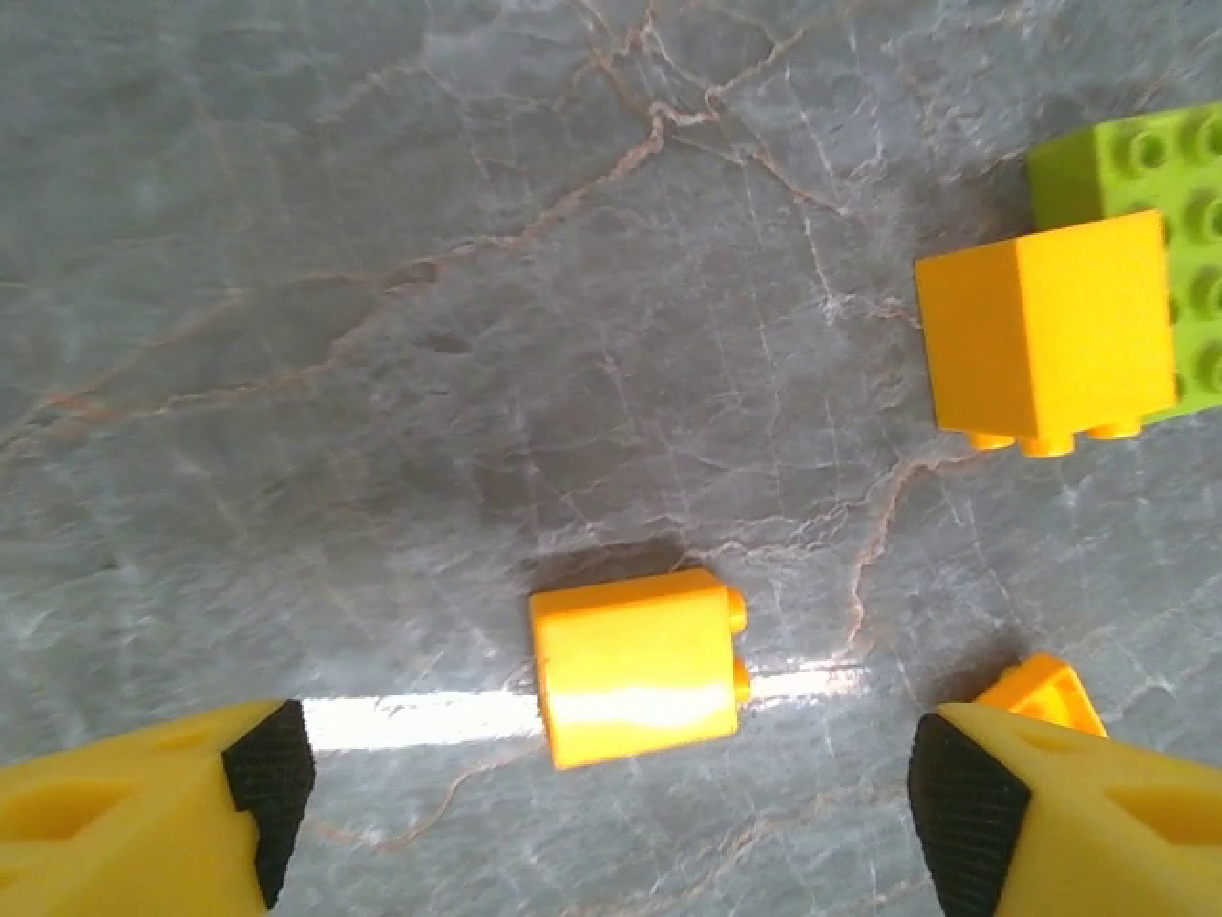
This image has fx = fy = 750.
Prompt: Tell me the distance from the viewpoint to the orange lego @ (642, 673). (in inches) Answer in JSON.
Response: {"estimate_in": 5.8}

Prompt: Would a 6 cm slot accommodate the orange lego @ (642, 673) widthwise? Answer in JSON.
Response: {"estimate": true}

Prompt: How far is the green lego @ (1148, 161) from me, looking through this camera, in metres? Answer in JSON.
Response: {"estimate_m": 0.152}

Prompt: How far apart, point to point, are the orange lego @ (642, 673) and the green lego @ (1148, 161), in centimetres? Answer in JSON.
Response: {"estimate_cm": 14.6}

